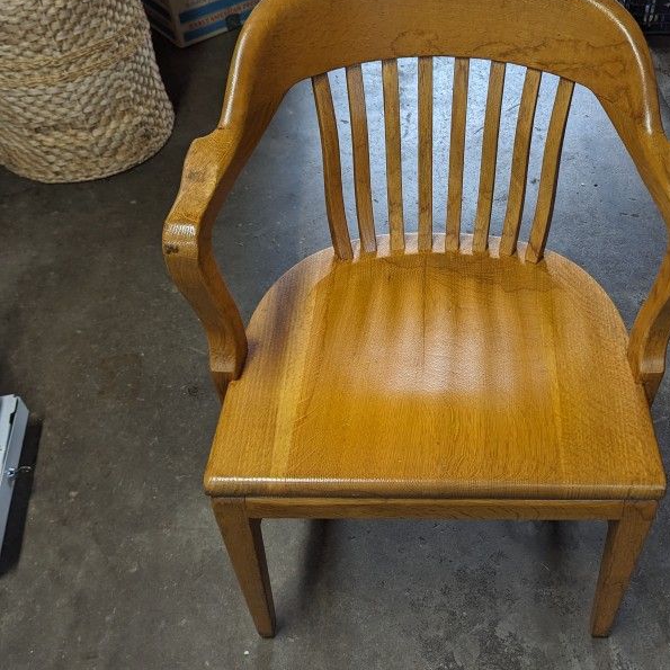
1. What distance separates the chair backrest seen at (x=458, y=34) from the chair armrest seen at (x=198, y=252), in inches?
About 16.2 in.
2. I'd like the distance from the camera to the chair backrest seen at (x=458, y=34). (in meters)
About 1.252 m.
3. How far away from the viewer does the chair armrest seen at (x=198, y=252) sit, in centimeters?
About 109.4 cm.
